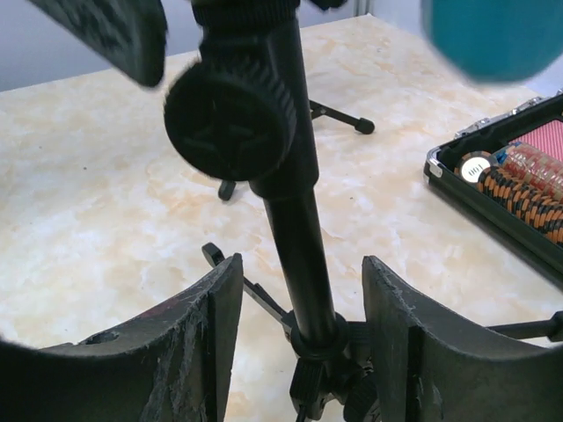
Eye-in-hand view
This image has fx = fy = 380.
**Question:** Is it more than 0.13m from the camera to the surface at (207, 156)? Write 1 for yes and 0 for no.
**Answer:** 0

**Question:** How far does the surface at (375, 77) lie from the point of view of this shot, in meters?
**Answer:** Approximately 0.549m

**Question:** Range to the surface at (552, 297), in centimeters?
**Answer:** Approximately 27.2cm

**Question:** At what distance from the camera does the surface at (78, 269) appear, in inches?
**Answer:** Approximately 12.7in

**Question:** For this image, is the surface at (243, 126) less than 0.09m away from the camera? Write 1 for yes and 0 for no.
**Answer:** 1

